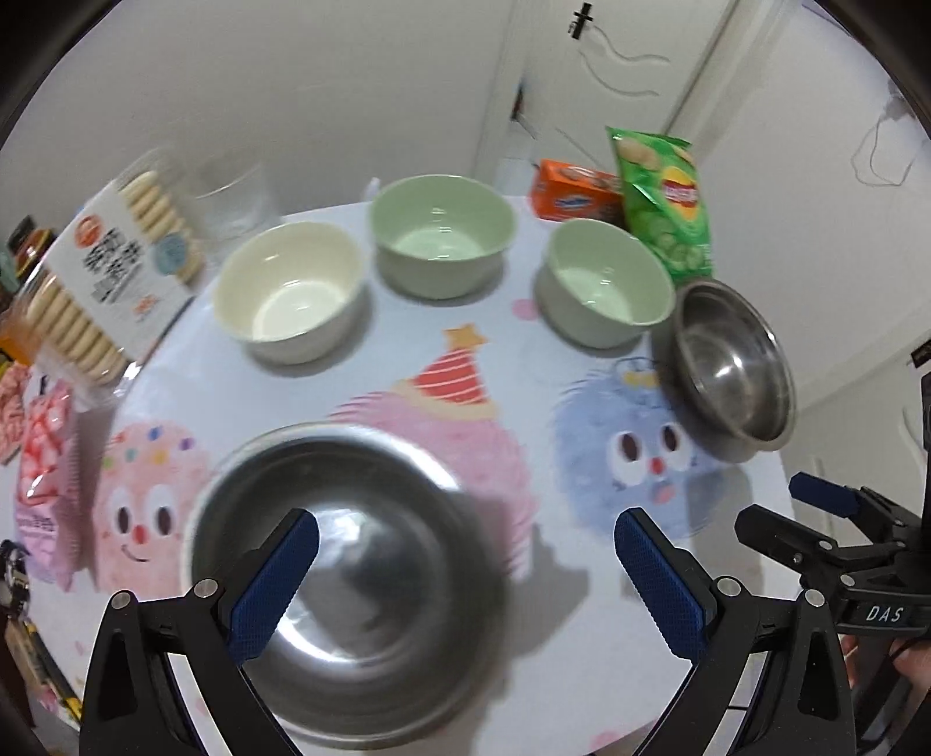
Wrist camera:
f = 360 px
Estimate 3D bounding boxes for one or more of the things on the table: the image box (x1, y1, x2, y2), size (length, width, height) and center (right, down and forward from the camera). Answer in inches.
cream bowl: [212, 222, 365, 365], [4.5, 4.4, 2.3], [-5.1, -2.4, 9.6] in

